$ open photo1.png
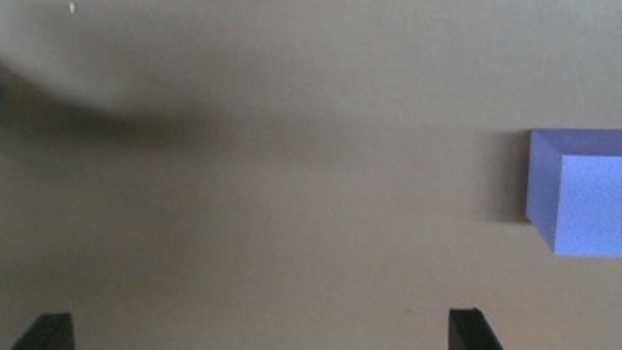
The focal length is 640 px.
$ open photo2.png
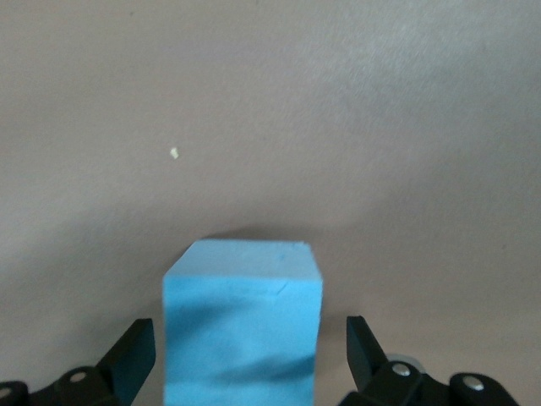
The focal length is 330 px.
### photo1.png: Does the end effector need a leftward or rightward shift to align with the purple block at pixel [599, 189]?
Pretty sure it's right.

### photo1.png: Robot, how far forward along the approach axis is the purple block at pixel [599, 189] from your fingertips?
The purple block at pixel [599, 189] is 185 mm ahead.

